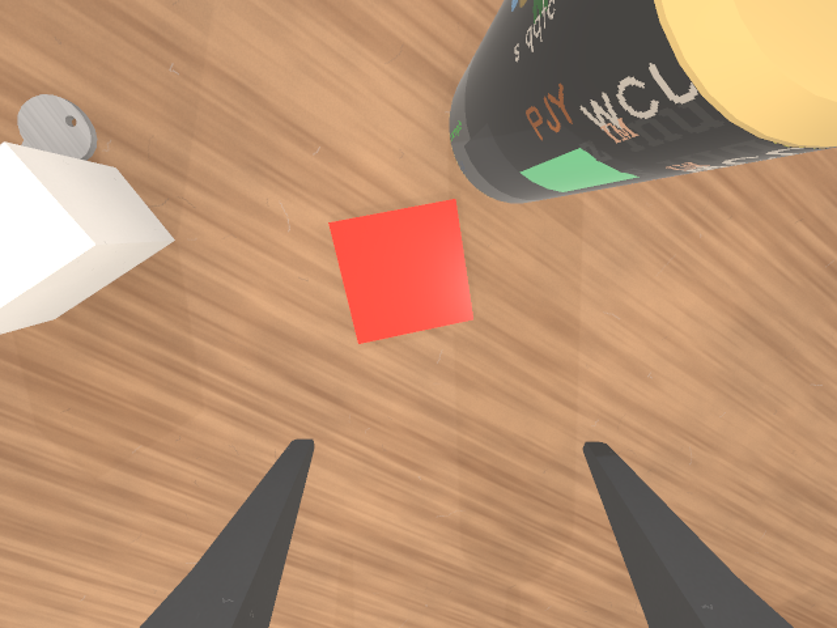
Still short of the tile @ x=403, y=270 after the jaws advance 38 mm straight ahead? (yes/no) Yes
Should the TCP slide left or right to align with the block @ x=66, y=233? Left
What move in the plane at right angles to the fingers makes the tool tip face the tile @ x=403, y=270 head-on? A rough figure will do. Left by 18 mm, up by 32 mm
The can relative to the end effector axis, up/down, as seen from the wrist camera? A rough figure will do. Up by 100 mm
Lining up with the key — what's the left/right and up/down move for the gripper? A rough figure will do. Left by 154 mm, up by 92 mm
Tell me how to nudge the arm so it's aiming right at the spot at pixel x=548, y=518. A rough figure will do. Right by 72 mm, down by 123 mm
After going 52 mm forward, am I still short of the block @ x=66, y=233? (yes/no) No
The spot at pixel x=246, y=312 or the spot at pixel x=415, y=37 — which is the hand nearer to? The spot at pixel x=246, y=312
